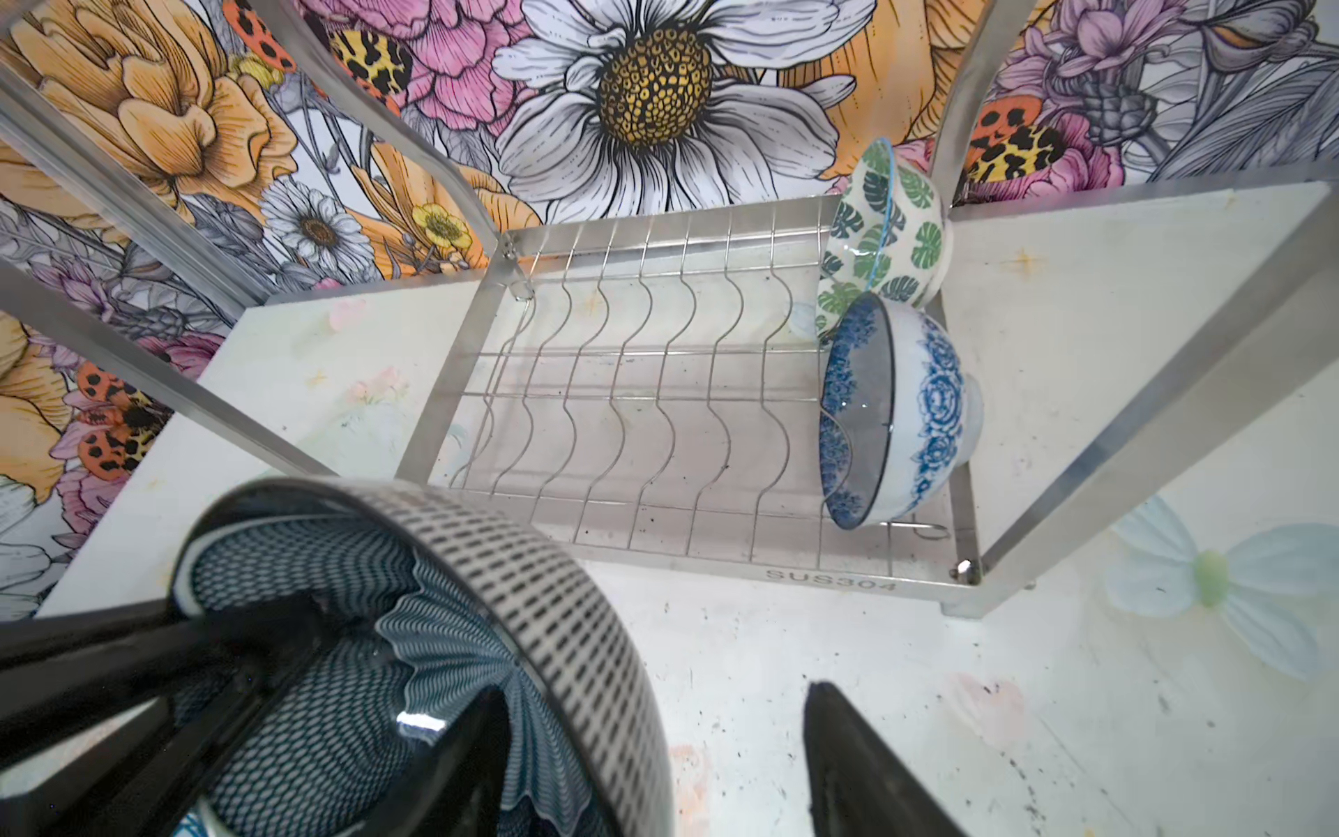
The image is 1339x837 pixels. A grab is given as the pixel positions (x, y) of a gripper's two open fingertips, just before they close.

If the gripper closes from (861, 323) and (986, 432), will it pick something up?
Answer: No

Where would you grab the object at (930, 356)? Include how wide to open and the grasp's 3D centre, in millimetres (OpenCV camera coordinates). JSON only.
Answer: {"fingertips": [[824, 337], [988, 342]], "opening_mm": 75, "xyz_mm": [126, -49, 240]}

